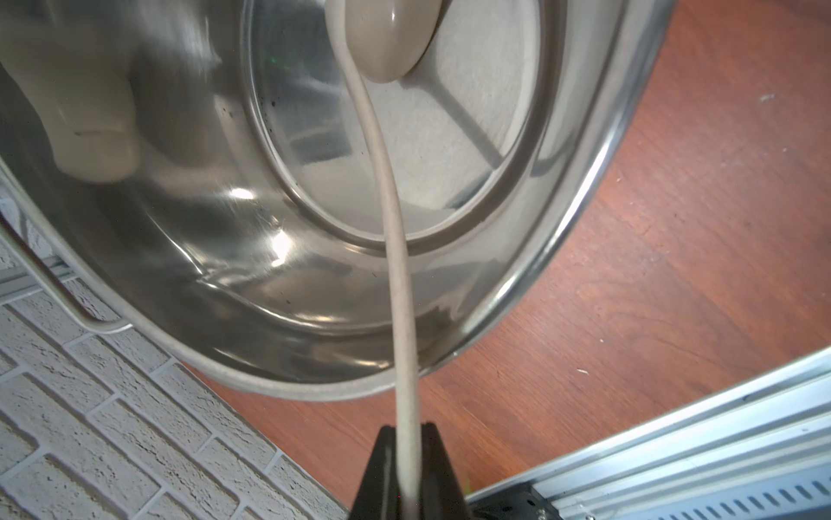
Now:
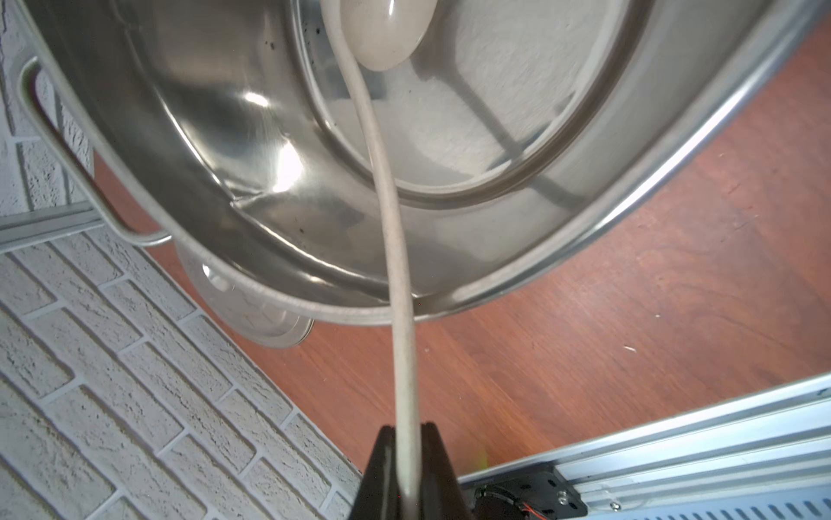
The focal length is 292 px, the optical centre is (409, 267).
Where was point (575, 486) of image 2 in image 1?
[553, 503]
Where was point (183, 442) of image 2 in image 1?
[160, 502]
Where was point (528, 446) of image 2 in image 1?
[506, 468]
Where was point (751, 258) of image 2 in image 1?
[669, 287]
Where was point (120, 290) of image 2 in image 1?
[87, 347]
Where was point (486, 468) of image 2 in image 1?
[470, 494]
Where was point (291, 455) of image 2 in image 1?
[277, 500]
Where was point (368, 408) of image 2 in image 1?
[350, 445]
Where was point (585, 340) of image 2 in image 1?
[544, 366]
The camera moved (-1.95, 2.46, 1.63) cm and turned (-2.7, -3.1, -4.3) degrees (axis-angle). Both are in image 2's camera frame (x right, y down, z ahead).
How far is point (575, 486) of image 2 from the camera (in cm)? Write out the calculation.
In image 1: (553, 503)
Lens distortion: small, but non-square pixels can throw off triangulation
Estimated depth ≈ 32.6 cm
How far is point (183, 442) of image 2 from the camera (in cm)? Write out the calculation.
In image 1: (160, 502)
Lens distortion: small, but non-square pixels can throw off triangulation
Estimated depth ≈ 45.1 cm
